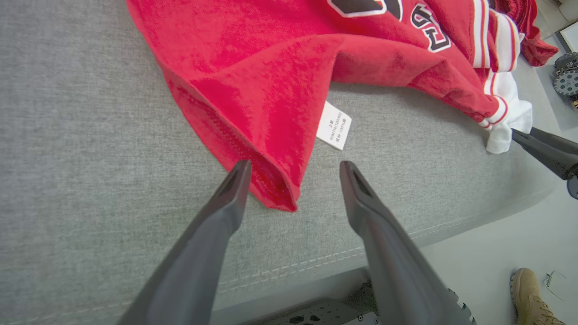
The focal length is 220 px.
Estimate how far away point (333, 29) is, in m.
0.16
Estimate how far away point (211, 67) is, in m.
0.12
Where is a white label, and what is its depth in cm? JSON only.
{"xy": [333, 124], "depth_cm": 15.2}
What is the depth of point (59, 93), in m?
0.10
